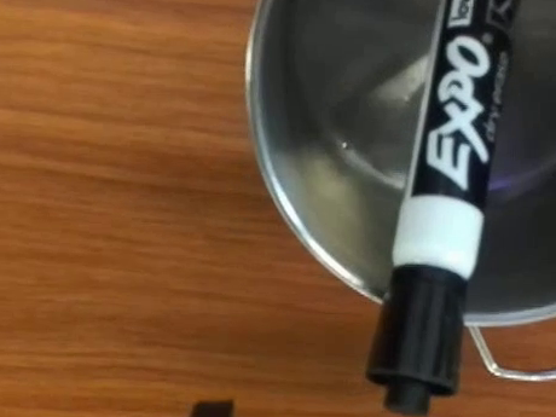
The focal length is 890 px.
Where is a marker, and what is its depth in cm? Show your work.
Pixel: (418, 340)
Endpoints: (415, 142), (492, 155)
Apparent size = sqrt((492 - 415)^2 + (155 - 142)^2) = 78 px
Physical size: about 1.5 cm
Distance from the camera = focal length * physical size / apparent size = 890 * 1.5 / 78 = 17.1 cm
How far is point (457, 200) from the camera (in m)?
0.171
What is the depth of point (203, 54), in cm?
22.7
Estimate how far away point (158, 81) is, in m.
0.231
